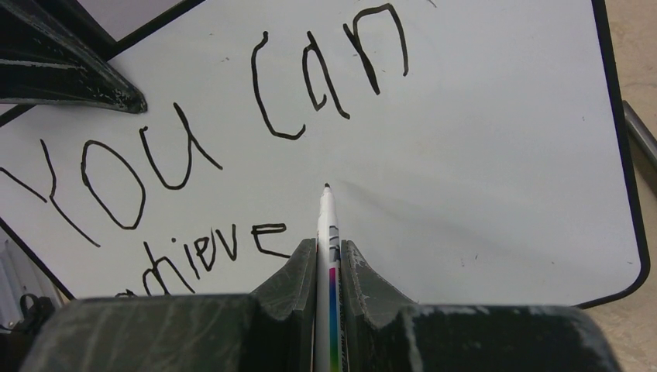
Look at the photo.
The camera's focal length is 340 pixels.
**Which object, the surface at 273,229 or the surface at 448,91, has more distance to the camera?**
The surface at 273,229.

**How far back from the lens is the surface at 518,98? Roughly is fine.**
194 millimeters.

**The surface at 421,44 is how far from the surface at 331,102? Roughly is fine.**
60 millimeters.

**I want to know how far the surface at 331,102 is from the camera. Roughly is fine.**
203 millimeters.

**Find the depth of the surface at 496,198. Roughly is fine.**
219 millimeters.

**Compute the depth of the surface at 421,44 in camera coordinates. Roughly is fine.**
188 millimeters.

**What is the direct line distance between the surface at 571,139 and the surface at 273,229? Roughly is fine.**
199 millimeters.

